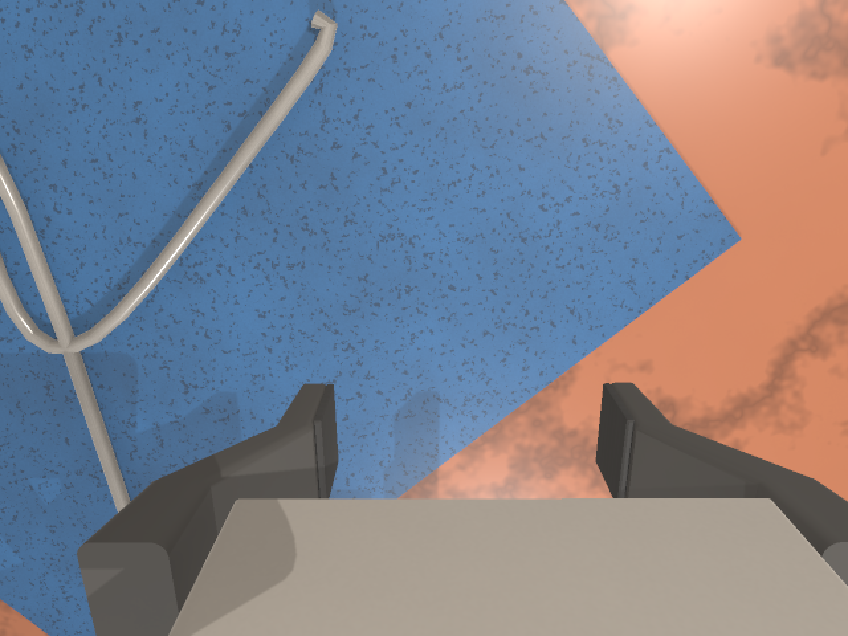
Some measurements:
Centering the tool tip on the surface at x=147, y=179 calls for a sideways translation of 13 centimeters left.
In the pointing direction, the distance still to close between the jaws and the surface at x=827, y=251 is 11 centimeters.
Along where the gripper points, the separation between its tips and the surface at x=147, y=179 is 12 centimeters.
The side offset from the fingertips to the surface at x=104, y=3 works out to 14 centimeters left.
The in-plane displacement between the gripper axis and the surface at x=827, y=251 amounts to 16 centimeters right and 2 centimeters up.
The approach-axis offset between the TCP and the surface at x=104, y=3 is 12 centimeters.
